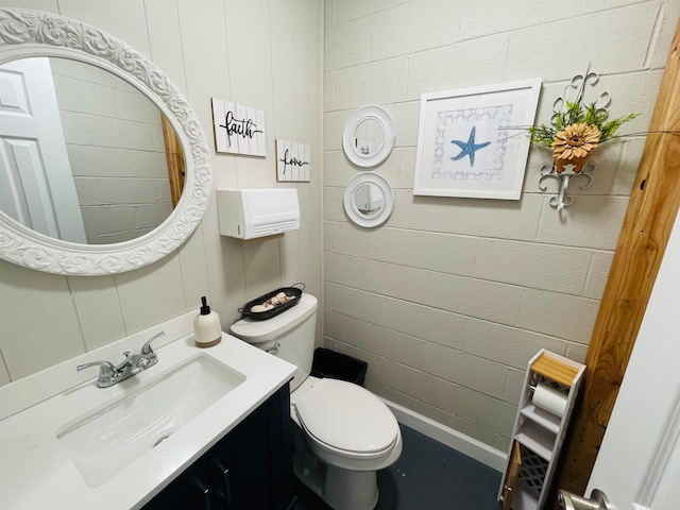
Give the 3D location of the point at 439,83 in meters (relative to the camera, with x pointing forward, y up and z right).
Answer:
(1.22, 0.75, 0.43)

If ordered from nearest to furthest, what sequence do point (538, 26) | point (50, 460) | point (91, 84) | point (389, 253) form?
point (50, 460), point (91, 84), point (538, 26), point (389, 253)

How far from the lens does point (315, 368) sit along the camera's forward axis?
72.7 inches

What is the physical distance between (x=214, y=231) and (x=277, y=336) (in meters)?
0.51

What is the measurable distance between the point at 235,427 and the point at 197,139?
96 cm

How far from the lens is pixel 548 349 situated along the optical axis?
1.22 metres

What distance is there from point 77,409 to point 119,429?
0.13 metres

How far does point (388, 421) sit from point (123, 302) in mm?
1089

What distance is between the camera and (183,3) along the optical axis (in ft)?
3.05

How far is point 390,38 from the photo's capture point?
4.22ft

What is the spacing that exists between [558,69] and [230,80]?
1.22m

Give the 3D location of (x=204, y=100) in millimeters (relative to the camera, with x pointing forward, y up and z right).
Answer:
(1033, 569, -499)

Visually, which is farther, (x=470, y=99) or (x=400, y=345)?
(x=400, y=345)

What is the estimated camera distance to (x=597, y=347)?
1024 millimetres

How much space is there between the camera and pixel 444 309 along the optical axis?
1416 millimetres

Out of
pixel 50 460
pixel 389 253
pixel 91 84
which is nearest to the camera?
pixel 50 460

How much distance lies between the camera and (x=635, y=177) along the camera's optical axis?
947mm

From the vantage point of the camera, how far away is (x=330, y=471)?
123 cm

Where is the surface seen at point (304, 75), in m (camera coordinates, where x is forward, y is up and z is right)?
(1.42, 0.90, -0.18)

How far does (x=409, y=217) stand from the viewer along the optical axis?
141 cm

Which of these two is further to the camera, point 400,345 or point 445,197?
point 400,345

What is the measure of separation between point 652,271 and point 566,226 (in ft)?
0.93

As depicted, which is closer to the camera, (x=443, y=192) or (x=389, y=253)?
(x=443, y=192)
